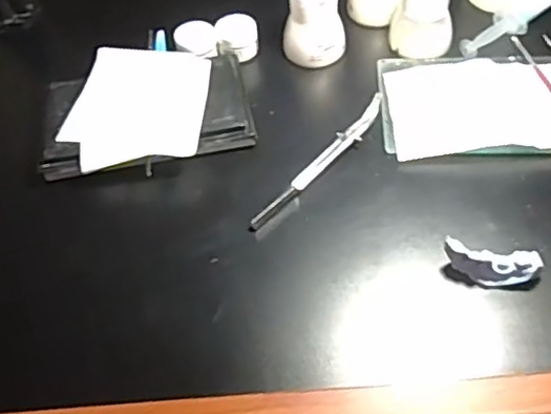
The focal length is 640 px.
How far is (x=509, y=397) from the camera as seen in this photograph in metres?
0.349

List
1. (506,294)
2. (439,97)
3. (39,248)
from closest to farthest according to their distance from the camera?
(506,294)
(39,248)
(439,97)

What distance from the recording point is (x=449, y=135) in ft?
1.518

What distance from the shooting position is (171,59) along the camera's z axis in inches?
19.79

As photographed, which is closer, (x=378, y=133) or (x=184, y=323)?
(x=184, y=323)

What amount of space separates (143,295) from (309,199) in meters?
0.127

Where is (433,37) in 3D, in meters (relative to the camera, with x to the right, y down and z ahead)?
(0.131, -0.140, 0.524)

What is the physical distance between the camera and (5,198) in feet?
1.519

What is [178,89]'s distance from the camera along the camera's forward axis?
1.587ft

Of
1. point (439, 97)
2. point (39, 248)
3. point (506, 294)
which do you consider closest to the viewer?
point (506, 294)

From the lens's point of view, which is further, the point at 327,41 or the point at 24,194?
the point at 327,41

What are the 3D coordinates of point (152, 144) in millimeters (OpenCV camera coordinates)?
(-86, -44, 452)

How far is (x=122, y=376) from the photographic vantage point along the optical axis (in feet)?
1.306

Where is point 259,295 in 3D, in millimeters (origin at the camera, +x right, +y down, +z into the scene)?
(-10, 55, 404)

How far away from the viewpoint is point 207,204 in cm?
43.2

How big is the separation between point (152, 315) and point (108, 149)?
12.6 cm

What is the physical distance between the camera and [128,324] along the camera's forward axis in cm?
40.3

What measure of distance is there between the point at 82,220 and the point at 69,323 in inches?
2.72

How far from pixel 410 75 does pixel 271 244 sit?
18.6cm

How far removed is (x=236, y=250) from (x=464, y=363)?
0.505 feet

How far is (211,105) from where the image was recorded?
1.548 ft

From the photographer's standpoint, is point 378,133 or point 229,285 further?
point 378,133

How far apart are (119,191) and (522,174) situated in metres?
0.277
